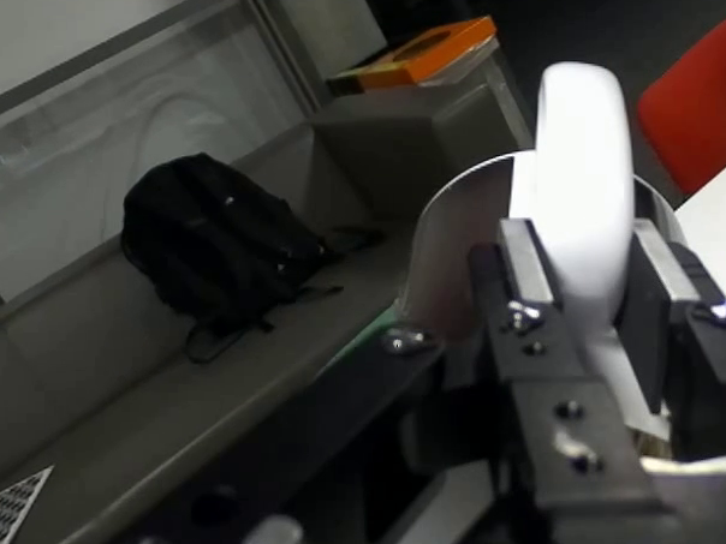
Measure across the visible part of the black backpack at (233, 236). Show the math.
True size ≈ 35.5 cm
Opposite edges: (155, 286), (286, 203)
Size in pixels = sqrt((286 - 155)^2 + (286 - 203)^2) = 155 px
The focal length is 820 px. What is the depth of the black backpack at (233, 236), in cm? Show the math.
Depth = focal length * true size / size in pixels = 820 * 35.5 / 155 = 187.8 cm
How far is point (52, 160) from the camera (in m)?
2.45
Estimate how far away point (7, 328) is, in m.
1.78
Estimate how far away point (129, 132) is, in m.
2.55
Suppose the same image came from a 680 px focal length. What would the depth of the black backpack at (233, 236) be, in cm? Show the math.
Depth = focal length * true size / size in pixels = 680 * 35.5 / 155 = 155.7 cm
